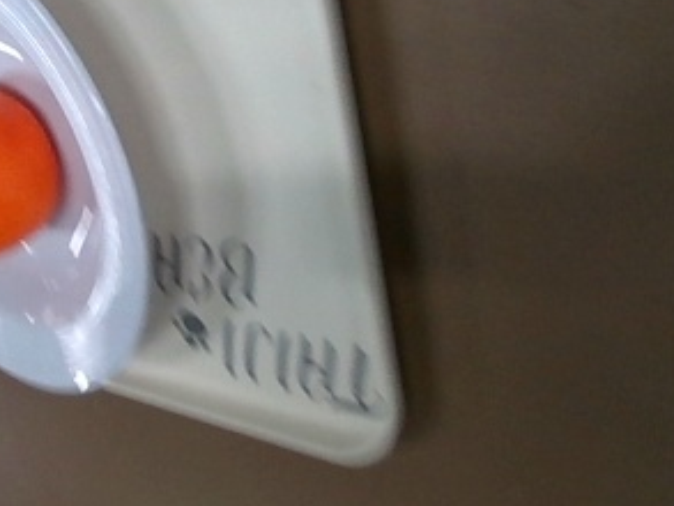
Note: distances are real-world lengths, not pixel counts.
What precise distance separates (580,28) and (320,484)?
0.228 meters

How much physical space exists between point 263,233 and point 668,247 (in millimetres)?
143

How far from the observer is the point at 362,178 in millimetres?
294

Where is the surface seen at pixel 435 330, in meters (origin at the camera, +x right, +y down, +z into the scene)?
(0.033, 0.026, 0.311)

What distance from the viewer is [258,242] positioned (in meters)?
0.338

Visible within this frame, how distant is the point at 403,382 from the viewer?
332 millimetres

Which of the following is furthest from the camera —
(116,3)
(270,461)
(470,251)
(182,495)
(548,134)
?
(182,495)

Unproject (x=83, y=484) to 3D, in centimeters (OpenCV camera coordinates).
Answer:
(-15.2, 13.9, 51.8)

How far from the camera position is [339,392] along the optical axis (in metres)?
0.349

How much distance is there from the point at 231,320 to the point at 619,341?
0.521 ft

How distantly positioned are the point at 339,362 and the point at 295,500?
9.6cm

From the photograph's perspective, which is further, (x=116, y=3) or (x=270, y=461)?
(x=270, y=461)

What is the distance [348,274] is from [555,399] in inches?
3.15

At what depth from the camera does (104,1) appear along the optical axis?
327mm

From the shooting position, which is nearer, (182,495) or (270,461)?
(270,461)

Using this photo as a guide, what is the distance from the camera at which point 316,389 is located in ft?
1.172

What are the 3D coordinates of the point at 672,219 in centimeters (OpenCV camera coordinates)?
(8.8, -0.9, 24.8)

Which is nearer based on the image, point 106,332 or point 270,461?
point 106,332

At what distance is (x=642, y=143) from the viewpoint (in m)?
0.243

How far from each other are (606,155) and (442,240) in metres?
0.062

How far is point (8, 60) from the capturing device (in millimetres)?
374

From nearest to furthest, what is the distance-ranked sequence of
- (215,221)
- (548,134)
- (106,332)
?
(548,134) → (215,221) → (106,332)

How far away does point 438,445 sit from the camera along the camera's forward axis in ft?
1.100
